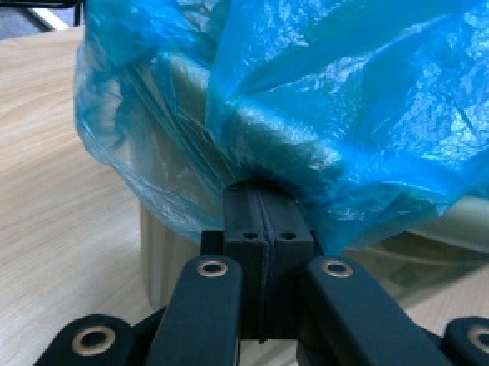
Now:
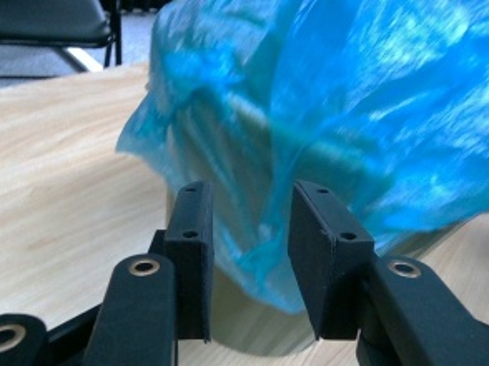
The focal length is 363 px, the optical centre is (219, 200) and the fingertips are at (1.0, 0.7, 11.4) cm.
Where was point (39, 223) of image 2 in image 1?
out of view
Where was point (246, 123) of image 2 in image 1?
[185, 89]
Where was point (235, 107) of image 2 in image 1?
[173, 68]
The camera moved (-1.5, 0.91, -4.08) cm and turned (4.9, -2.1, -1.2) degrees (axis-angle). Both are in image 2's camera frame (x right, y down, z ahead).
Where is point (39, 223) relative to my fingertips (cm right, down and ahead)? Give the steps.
In image 1: out of view, so can't triangulate
Depth ≈ 31.8 cm
Right of the camera ≈ -15.9 cm
Down from the camera ≈ 2.1 cm
Offset = (right, down, depth) − fingertips = (-15.9, 2.1, 31.8) − (1.0, 0.7, 11.4) = (-16.9, 1.4, 20.4) cm
Between the fingers? no
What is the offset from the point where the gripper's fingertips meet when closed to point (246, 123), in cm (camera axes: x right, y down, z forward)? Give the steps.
In image 1: (185, 89)
Lens distortion: small
With the camera's turn undone = (185, 89) rotated by (-4.9, 2.1, 1.2) degrees = (201, 122)
Disparity in x = 201 − 246 = -45 px
Pixels from centre = 201 − 219 = -18 px
Depth = (focal length × move right − pixels from centre × move ahead) / disparity = (363 × (-1.5) − (-18) × (-4.08)) / (-45) = (-544.5 − 73.44) / (-45) = -617.94 / (-45) = 13.7 cm
Right of the camera = (x − centre x) × depth / focal length = (246 − 219) × 13.7 / 363 = 1.0 cm
Down from the camera = (y − centre y) × depth / focal length = (123 − 200) × 13.7 / 363 = -2.9 cm
Offset = (right, down, depth) − fingertips = (1.0, -2.9, 13.7) − (1.0, 0.7, 11.4) = (0.0, -3.6, 2.3) cm
Between the fingers? no
